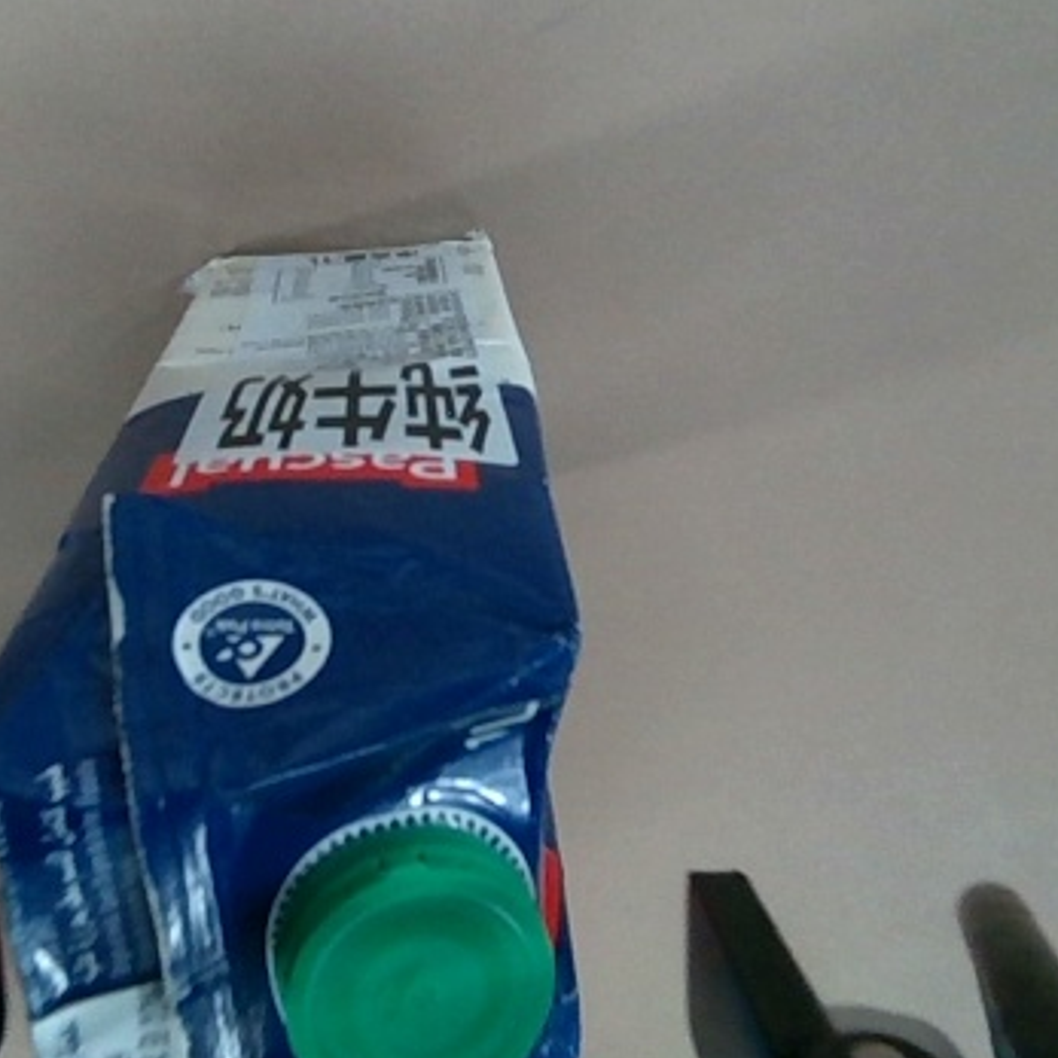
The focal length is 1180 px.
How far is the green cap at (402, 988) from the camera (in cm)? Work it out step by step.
True size ≈ 2.9 cm
Opposite edges: (288, 1026), (546, 941)
Size in the image = √((546 − 288)² + (1026 − 941)²) = 272 px
Depth = focal length × true size / size in the image = 1180 × 2.9 / 272 = 12.6 cm
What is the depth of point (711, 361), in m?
0.320
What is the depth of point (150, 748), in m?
0.128
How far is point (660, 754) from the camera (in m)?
0.379
